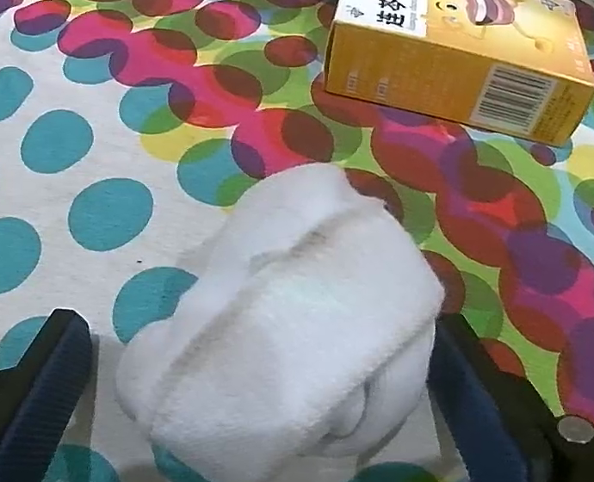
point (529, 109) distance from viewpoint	0.15 m
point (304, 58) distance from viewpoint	0.17 m
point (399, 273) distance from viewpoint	0.09 m
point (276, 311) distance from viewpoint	0.08 m
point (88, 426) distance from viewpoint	0.11 m
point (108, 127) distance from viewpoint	0.15 m
